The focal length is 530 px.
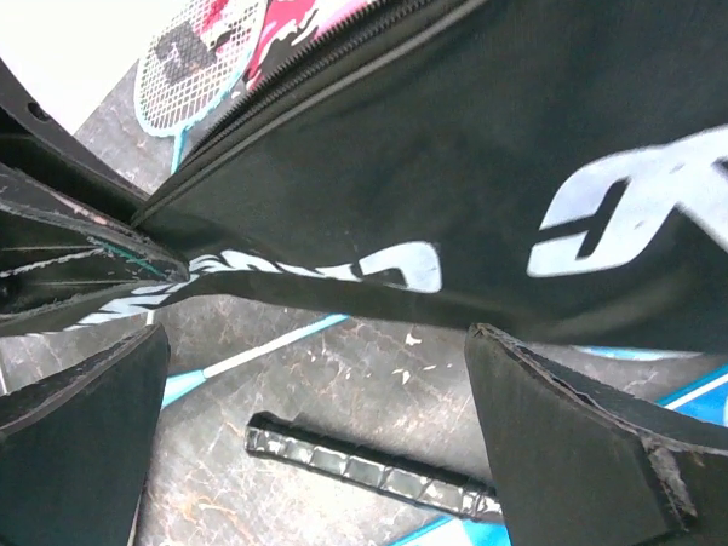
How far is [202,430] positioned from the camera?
40.2 cm

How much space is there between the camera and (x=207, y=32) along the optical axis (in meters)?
0.537

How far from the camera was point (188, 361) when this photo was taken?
43.0 centimetres

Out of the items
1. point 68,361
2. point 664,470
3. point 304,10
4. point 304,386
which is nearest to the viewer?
point 664,470

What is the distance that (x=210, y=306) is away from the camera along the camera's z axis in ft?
1.435

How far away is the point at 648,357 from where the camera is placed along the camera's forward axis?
29.0cm

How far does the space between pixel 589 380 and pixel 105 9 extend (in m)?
0.721

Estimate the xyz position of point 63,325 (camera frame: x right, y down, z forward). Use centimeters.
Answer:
(-12.8, 2.2, 21.2)

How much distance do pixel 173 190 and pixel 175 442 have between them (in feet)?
0.929

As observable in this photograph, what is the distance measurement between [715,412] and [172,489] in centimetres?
35.8

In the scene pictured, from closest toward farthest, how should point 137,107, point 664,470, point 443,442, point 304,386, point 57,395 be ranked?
point 664,470 < point 57,395 < point 443,442 < point 304,386 < point 137,107

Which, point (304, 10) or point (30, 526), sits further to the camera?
point (304, 10)

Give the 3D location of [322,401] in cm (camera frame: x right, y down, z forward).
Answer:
(-3.0, 9.1, 36.9)

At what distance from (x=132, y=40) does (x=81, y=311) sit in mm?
543

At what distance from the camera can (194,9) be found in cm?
56.9

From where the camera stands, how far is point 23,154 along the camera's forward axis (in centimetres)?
19.3

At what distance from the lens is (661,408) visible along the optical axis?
0.298 feet

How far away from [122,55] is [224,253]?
1.737 feet

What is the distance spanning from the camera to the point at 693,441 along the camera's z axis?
71 mm

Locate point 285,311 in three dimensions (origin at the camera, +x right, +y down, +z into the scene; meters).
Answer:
(-0.062, 0.030, 0.405)

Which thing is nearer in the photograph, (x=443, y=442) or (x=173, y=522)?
(x=443, y=442)

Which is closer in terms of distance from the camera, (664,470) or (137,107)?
(664,470)

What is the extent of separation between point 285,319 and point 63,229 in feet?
0.753
